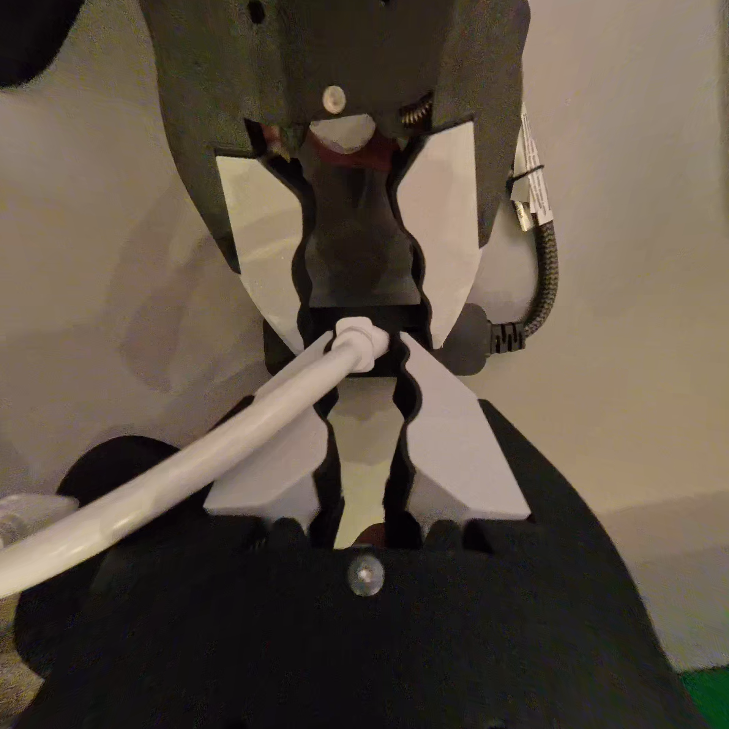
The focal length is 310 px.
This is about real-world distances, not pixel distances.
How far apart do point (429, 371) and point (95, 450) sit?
21.5 centimetres

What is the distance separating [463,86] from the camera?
0.085 m

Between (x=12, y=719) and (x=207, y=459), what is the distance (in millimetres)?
527

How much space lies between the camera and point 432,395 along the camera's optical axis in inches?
3.69

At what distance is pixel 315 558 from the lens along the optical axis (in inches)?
2.03

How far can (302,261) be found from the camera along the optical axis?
131 millimetres

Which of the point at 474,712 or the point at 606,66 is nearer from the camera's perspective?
the point at 474,712

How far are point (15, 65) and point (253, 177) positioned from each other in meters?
0.204

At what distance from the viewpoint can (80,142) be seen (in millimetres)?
181

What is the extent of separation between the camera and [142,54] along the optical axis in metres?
0.173

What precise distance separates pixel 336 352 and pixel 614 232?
0.181 metres

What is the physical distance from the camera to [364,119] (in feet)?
0.359

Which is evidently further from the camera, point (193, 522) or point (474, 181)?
point (474, 181)

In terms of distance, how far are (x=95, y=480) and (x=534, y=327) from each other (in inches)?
10.73

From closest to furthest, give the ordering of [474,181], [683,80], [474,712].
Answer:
[474,712]
[474,181]
[683,80]

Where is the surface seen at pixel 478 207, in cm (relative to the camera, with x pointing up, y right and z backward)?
(5.4, 3.9, -10.5)

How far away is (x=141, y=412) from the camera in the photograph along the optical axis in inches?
7.82

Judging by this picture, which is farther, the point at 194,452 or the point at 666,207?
the point at 666,207

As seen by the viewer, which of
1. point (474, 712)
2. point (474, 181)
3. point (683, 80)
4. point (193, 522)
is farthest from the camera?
point (683, 80)

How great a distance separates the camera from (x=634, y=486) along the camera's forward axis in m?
0.189

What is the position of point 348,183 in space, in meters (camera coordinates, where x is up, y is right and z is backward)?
(0.104, -0.009, -0.176)

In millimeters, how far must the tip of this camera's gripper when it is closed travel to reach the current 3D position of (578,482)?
164

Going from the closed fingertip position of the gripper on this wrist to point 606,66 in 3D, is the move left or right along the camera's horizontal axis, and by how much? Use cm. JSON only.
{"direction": "right", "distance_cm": 12.7}

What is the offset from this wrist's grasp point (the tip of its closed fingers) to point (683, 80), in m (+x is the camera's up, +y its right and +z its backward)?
(0.134, 0.166, -0.007)

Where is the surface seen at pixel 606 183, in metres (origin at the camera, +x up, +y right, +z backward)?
(0.100, 0.133, -0.168)

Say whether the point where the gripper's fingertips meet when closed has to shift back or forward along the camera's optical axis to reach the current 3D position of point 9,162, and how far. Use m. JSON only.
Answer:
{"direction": "forward", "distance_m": 0.031}

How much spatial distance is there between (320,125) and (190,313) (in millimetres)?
133
